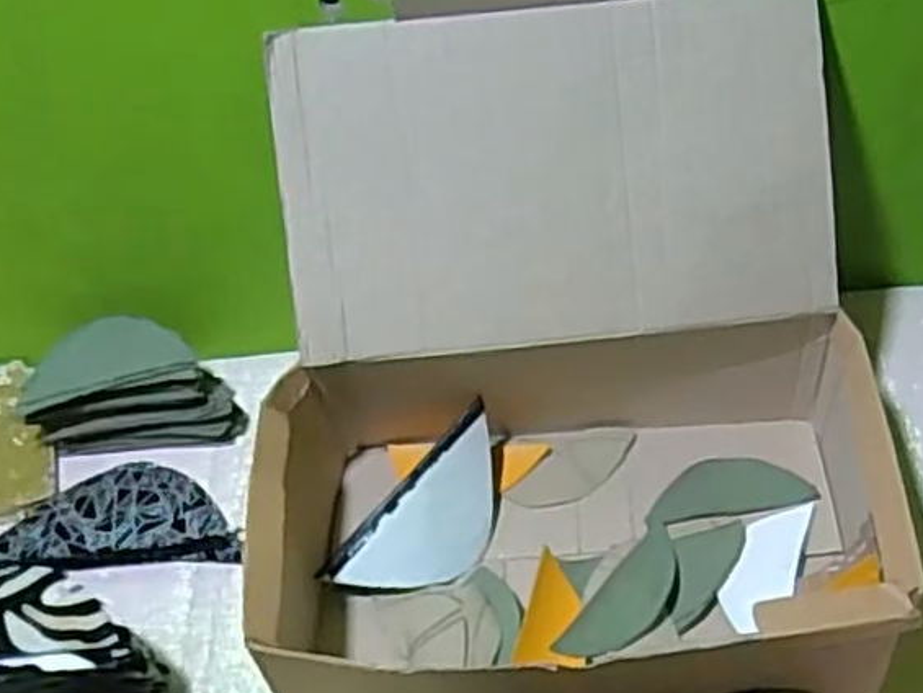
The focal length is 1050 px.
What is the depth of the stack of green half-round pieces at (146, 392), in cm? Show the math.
Opposite edges: (17, 408), (234, 393)
True size ≈ 14.6 cm
Apparent size = √((234 − 17)² + (408 − 393)²) = 218 px
Distance from the camera = focal length × true size / apparent size = 1050 × 14.6 / 218 = 70.3 cm
